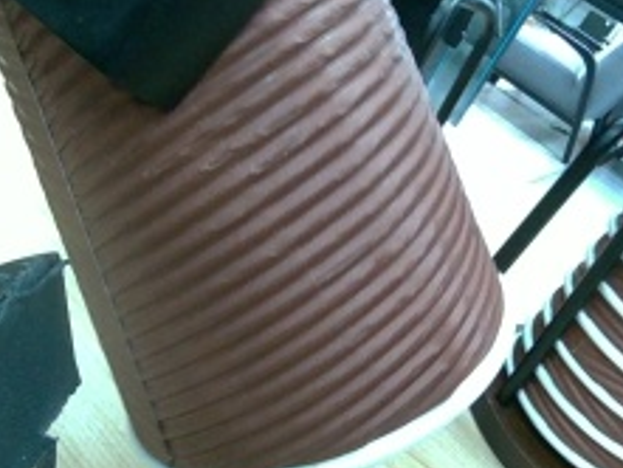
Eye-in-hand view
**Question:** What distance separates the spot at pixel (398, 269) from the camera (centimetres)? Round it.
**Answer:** 8 centimetres

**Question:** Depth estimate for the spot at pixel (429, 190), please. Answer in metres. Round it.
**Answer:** 0.09 metres

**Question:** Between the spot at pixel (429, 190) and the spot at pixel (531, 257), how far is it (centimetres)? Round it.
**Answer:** 34 centimetres

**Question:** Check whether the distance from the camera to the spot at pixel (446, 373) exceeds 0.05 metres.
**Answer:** Yes

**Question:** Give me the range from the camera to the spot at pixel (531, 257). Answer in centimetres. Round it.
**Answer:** 40 centimetres

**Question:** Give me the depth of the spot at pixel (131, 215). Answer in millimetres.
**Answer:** 80 millimetres

